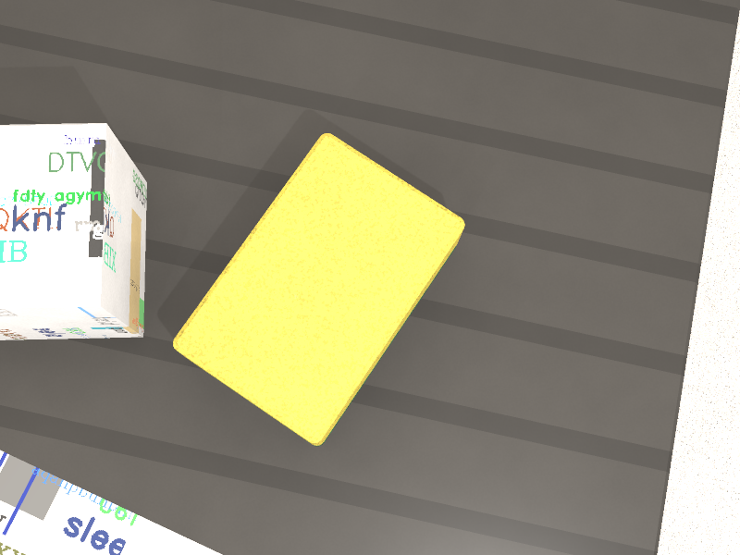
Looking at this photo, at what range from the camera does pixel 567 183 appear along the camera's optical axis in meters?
0.430

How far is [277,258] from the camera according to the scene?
386mm

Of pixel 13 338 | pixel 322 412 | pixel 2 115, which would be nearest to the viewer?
pixel 322 412

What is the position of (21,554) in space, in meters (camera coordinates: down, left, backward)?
(0.110, 0.138, -0.394)

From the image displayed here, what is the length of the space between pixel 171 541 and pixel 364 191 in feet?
0.524

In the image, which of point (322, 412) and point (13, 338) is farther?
point (13, 338)

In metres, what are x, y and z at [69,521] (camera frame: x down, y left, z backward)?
(0.098, 0.120, -0.397)

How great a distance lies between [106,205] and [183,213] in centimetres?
7.1

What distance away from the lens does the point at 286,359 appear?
1.239 ft

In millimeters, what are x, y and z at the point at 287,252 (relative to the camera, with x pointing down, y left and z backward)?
(-10, 32, -386)

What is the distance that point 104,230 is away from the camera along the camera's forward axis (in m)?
0.350

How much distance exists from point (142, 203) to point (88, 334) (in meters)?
0.059

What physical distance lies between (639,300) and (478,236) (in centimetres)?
7.3

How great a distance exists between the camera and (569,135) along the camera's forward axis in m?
0.434

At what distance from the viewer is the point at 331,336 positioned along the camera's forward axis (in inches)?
14.95

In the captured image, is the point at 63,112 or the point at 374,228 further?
the point at 63,112

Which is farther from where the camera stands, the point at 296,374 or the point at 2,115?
the point at 2,115

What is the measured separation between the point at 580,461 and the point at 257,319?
0.473 ft

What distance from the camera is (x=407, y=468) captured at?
40.4 centimetres

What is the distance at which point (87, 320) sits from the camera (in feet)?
1.212

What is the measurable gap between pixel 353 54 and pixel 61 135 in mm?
143

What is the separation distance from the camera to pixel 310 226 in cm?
38.9

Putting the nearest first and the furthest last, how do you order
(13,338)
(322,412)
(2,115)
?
1. (322,412)
2. (13,338)
3. (2,115)
